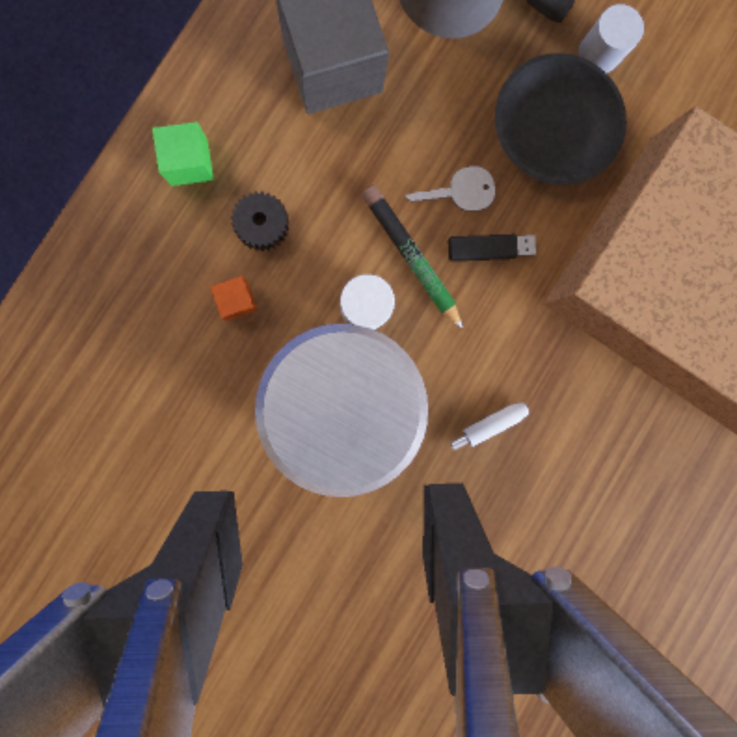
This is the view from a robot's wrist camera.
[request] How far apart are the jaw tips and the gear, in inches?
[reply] 9.5 inches
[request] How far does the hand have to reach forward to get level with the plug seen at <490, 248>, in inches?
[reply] 9.1 inches
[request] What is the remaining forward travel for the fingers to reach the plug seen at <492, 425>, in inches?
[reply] 7.5 inches
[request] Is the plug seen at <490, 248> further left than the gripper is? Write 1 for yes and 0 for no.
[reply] 0
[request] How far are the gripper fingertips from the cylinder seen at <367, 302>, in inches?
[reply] 7.7 inches
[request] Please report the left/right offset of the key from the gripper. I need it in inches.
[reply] 2.9 inches to the right
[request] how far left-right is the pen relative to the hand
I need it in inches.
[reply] 1.5 inches to the right
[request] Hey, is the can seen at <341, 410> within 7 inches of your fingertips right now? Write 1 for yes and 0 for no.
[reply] 1
